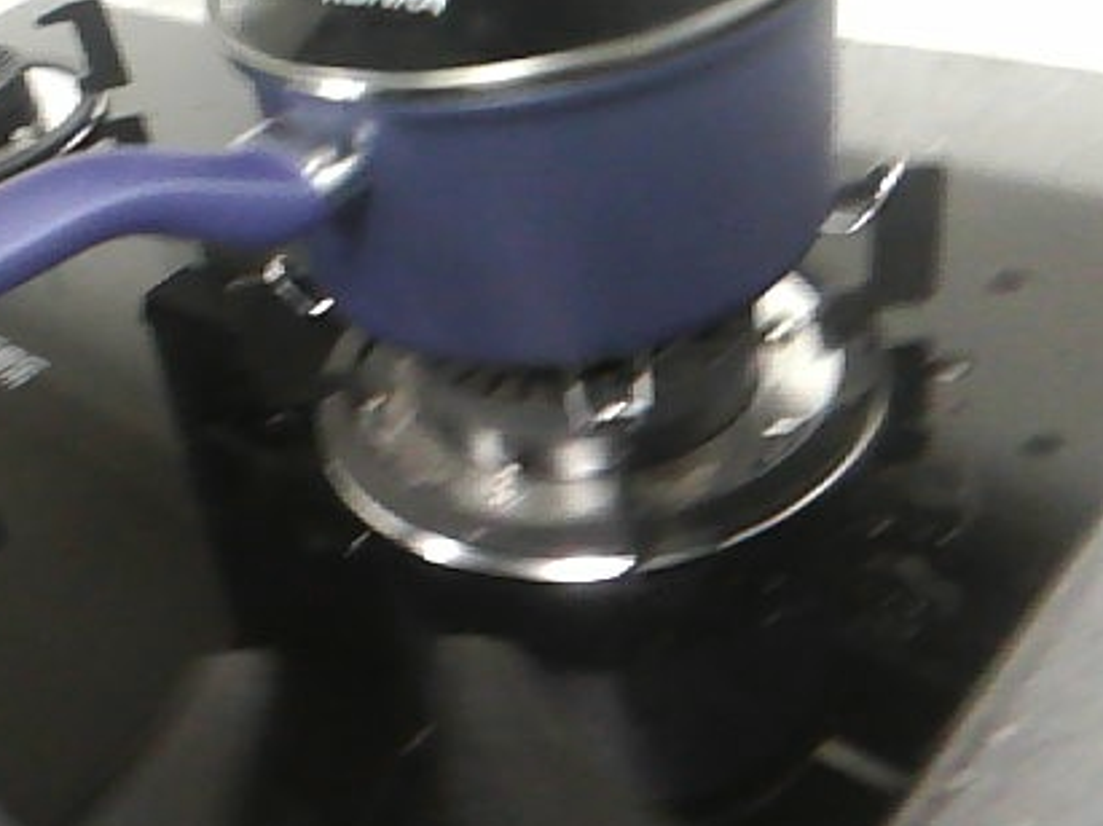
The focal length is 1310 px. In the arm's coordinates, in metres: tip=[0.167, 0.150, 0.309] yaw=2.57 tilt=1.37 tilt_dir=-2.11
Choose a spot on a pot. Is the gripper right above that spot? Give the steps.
Pot: at (540, 71)
Spot straight below the gripper: below the image
Gap right in the image ≈ 0.040 m
Gap up in the image ≈ 0.200 m
Image right, in the arm's axes = (cos(yaw), sin(yaw)) = (cos(2.57), sin(2.57)) = (-0.841, 0.541)
Image up, in the arm's axes = (-sin(yaw), cos(yaw)) = (-0.541, -0.841)
Move = gap right · image right + gap up · image up = 0.040 · (-0.841, 0.541) + 0.200 · (-0.541, -0.841) = (-0.142, -0.147) m
Goal = tip + move = (0.167, 0.150) + (-0.142, -0.147) = (0.025, 0.003) m
Distance to move = √((-0.142)² + (-0.147)²) = 0.204 m
Lined up (within 0.02 m)? 0.204 ≥ 0.02, so no
